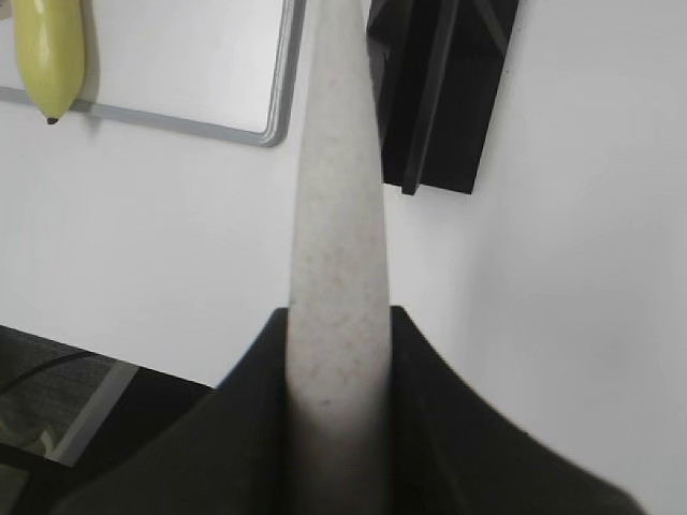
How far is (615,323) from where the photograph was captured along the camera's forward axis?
296mm

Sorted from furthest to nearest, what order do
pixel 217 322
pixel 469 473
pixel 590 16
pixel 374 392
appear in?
1. pixel 217 322
2. pixel 590 16
3. pixel 374 392
4. pixel 469 473

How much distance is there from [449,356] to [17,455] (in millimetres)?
445

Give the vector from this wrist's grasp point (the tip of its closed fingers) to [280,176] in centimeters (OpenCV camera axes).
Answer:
(-3.8, -6.2, 19.4)

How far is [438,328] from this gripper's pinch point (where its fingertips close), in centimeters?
20.3

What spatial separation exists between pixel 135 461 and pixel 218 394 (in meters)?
0.018

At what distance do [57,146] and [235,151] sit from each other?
0.389ft

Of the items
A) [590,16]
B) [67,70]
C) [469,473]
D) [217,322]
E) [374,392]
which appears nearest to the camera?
[469,473]

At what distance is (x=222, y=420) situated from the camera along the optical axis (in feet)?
0.246

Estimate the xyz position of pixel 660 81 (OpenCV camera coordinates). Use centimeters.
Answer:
(16.1, -8.1, 27.2)

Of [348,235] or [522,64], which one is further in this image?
[522,64]

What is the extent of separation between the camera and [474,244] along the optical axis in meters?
0.302

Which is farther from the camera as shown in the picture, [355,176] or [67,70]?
[67,70]

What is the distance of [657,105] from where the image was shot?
274mm

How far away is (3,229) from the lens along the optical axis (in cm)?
35.4

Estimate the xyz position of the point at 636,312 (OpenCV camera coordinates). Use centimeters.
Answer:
(16.0, 4.1, 29.3)

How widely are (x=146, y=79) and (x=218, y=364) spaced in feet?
0.595

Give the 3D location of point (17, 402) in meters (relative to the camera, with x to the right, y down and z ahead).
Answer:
(-0.830, 0.418, 1.343)

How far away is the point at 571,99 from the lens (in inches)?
11.06

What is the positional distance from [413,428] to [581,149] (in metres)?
0.251

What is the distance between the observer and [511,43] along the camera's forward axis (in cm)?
28.1

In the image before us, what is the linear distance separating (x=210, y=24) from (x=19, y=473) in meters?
0.480

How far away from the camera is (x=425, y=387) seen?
0.272ft

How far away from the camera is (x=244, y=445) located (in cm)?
6.8

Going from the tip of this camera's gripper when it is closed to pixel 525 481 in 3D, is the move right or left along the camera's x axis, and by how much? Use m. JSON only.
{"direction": "right", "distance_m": 0.021}

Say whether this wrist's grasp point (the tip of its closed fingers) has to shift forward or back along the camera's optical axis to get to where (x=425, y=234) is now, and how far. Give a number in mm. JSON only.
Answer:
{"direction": "forward", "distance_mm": 185}
